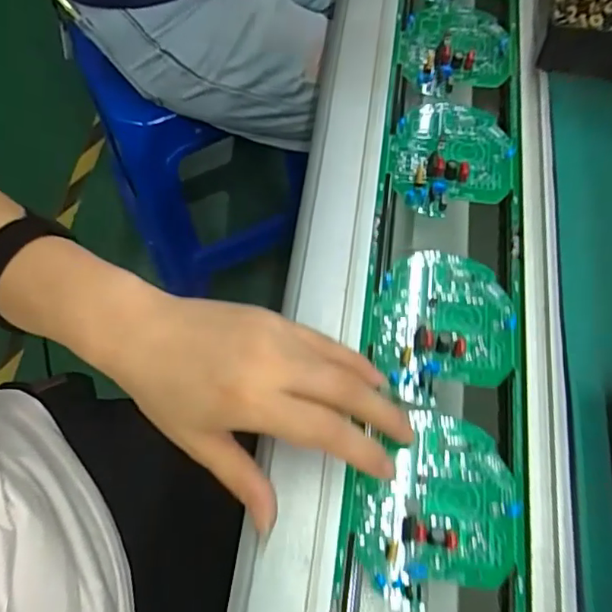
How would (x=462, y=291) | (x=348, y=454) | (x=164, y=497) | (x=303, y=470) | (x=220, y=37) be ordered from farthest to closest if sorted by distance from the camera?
(x=220, y=37) > (x=164, y=497) > (x=462, y=291) > (x=303, y=470) > (x=348, y=454)

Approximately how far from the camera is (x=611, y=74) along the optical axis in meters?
0.38

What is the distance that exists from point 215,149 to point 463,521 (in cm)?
106.8

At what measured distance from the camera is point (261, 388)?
0.811 feet

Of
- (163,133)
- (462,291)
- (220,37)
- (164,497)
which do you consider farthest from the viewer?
(163,133)

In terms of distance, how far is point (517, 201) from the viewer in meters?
0.36

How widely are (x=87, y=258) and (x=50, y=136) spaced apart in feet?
4.17

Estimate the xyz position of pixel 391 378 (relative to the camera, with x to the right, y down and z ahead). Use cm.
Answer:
(5.0, 4.2, 30.6)

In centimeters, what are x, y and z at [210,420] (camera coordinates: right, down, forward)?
(-4.6, 5.5, 25.7)

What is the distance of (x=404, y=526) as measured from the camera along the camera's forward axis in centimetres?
27.1

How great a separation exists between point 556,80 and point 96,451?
1.626ft

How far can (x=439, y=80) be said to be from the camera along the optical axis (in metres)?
0.40

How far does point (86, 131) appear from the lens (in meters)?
1.32

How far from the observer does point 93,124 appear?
129.3 cm

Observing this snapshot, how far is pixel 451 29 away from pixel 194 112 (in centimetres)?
38.2

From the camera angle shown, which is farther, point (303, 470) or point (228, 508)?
point (228, 508)

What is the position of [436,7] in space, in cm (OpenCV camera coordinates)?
(10.8, -24.5, 44.6)

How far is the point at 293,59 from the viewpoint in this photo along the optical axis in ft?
2.12

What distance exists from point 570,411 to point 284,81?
1.708 feet

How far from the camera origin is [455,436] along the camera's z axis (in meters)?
0.29

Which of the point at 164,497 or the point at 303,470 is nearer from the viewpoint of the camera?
the point at 303,470

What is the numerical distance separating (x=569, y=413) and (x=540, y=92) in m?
0.23

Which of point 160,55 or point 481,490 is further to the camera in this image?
point 160,55
